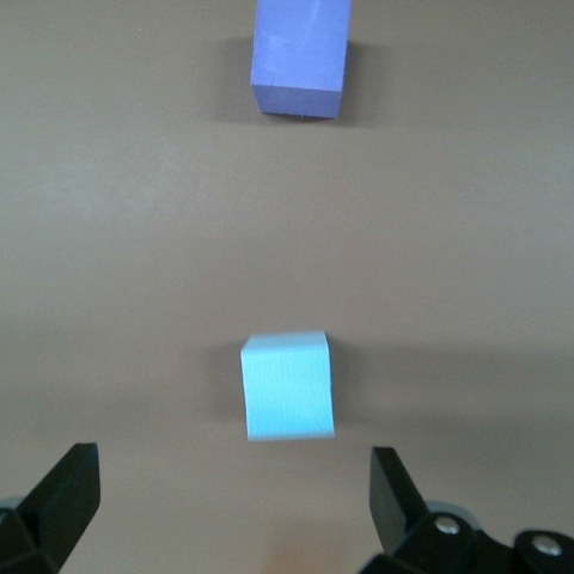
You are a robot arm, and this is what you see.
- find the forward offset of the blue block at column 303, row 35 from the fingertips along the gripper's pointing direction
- Close to 155 mm.
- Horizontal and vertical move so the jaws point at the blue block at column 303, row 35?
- 34 mm right and 205 mm up.
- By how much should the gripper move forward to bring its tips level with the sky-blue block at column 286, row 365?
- Roughly 141 mm ahead of the tips.
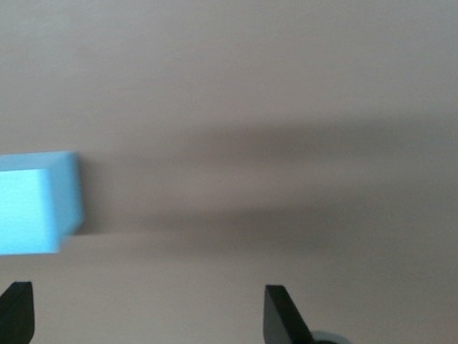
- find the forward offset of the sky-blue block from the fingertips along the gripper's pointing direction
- Close to 100 mm.
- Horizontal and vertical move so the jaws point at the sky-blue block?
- 93 mm left and 11 mm up.
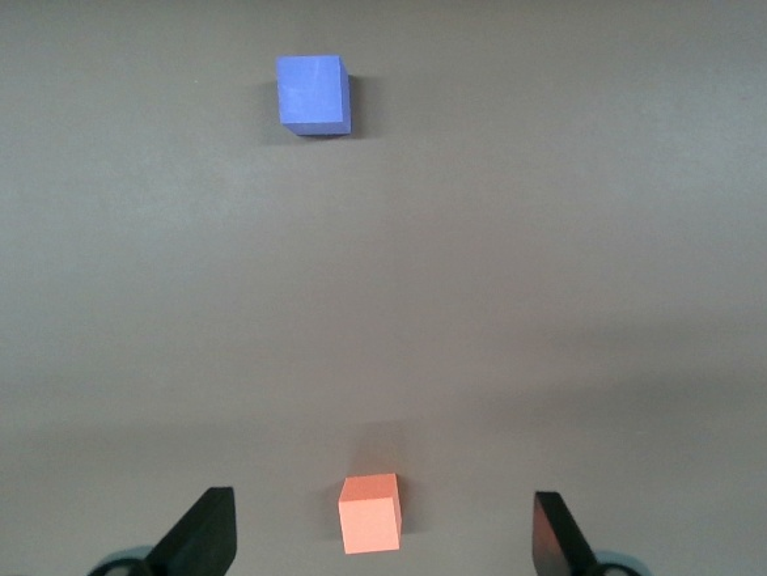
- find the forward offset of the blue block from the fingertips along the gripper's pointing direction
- Close to 340 mm.
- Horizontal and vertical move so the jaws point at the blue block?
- 89 mm left and 240 mm up.
